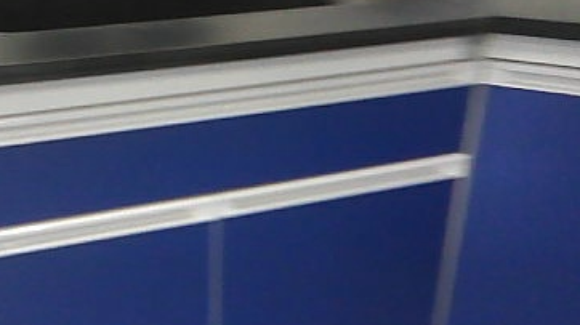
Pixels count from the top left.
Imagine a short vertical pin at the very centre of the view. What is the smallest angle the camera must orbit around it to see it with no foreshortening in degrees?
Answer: about 26 deg
